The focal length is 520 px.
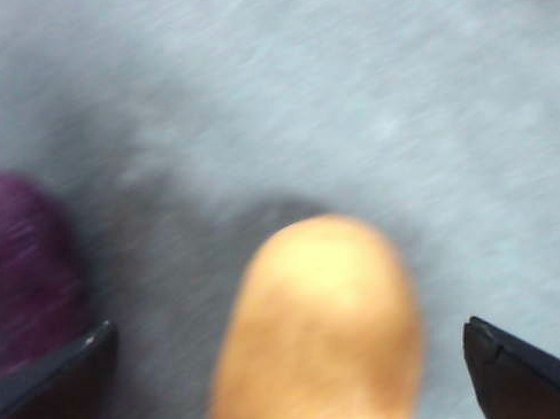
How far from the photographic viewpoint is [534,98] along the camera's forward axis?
20.2cm

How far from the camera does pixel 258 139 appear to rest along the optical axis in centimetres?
21.0

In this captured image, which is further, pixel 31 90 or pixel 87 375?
pixel 31 90

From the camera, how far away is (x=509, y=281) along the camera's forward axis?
18.8 cm

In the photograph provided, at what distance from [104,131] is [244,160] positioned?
0.196ft

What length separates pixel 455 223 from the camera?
195mm

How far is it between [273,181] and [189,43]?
0.230 feet

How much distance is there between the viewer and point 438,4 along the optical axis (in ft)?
0.701

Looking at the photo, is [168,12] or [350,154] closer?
[350,154]

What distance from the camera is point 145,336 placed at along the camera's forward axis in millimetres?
198

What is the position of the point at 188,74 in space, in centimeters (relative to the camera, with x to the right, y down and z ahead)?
(-3.8, -5.6, 21.9)

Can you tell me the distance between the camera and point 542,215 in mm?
192

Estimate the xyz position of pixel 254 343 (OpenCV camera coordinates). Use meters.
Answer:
(-0.007, 0.037, 0.143)

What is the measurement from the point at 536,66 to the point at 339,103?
0.077 meters

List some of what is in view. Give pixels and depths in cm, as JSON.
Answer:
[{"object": "potato", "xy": [317, 357], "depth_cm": 13.9}]

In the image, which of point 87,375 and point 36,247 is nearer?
point 87,375

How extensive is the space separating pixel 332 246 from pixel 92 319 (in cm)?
10.6

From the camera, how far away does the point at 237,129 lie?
211 millimetres
